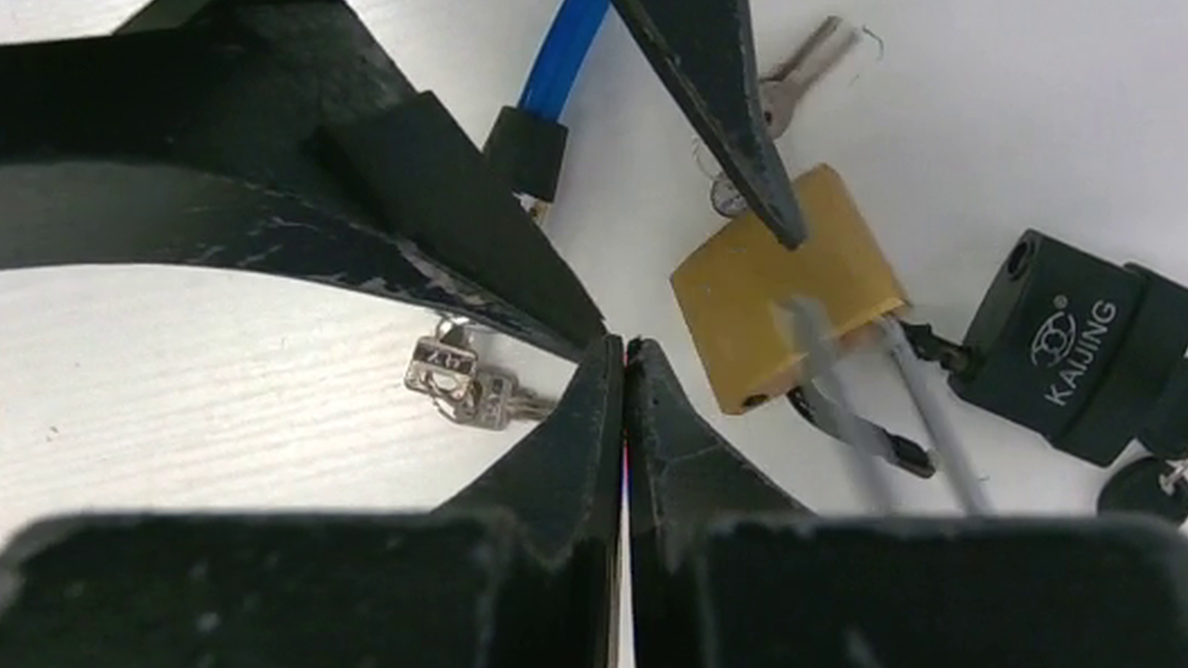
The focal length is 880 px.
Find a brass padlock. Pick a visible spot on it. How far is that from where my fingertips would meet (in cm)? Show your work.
Where the fingertips would meet: at (626, 355), depth: about 14.9 cm
Brass padlock: at (740, 274), depth: about 24.0 cm
Forward = object depth - fingertip depth = 24.0 - 14.9 = 9.1 cm
Right of the fingertips: about 3.0 cm
Down from the fingertips: about -1.2 cm
Straight-line distance = sqrt(forward^2 + right^2 + down^2) = sqrt(9.1^2 + 3.0^2 + (-1.2)^2) = 9.7 cm
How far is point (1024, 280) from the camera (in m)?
0.242
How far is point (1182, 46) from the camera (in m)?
0.260
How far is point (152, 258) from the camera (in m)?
0.095
